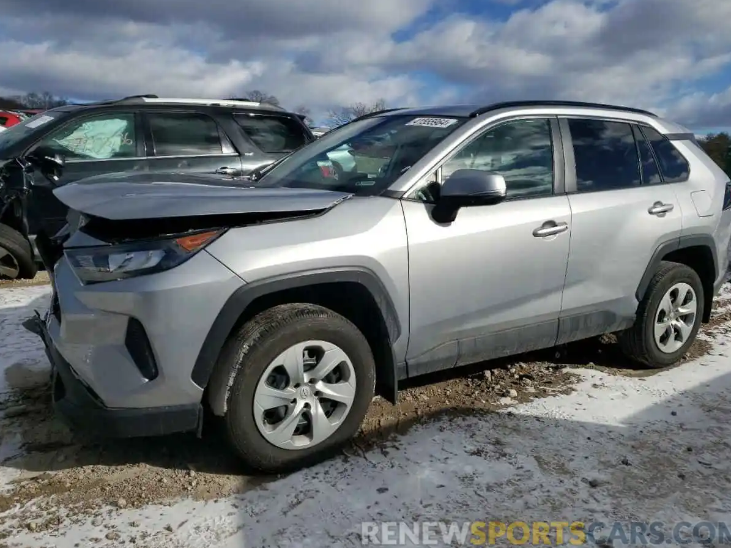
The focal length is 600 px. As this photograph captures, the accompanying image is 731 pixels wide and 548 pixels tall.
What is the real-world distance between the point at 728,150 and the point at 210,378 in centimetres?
1690

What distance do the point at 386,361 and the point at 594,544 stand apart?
119cm

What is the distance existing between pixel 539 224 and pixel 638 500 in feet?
4.83

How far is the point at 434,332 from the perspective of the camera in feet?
10.2

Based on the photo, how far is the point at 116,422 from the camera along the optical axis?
2450mm

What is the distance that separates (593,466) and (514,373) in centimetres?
117

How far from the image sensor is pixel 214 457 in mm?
2951

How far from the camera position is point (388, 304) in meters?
2.88

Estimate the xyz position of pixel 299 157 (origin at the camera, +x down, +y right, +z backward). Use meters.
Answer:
(-0.76, -0.43, -3.92)

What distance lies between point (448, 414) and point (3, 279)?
4.93 meters

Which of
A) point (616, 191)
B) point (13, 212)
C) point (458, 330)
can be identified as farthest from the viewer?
point (13, 212)

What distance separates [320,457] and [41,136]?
472 cm

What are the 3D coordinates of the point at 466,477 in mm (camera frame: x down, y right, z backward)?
(950, 472, -2787)

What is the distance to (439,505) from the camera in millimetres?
2574

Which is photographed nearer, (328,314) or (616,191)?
(328,314)

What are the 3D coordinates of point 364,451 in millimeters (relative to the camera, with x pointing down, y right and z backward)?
(893, -6, -3017)

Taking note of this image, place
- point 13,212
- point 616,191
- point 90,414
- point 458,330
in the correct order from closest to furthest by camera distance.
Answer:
point 90,414, point 458,330, point 616,191, point 13,212

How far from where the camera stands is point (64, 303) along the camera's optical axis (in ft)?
8.41

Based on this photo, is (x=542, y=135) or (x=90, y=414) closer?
(x=90, y=414)

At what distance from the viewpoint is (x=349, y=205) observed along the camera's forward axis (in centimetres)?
286

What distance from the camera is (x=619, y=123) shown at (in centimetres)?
399

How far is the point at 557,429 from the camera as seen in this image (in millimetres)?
3274

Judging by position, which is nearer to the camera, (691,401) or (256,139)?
(691,401)
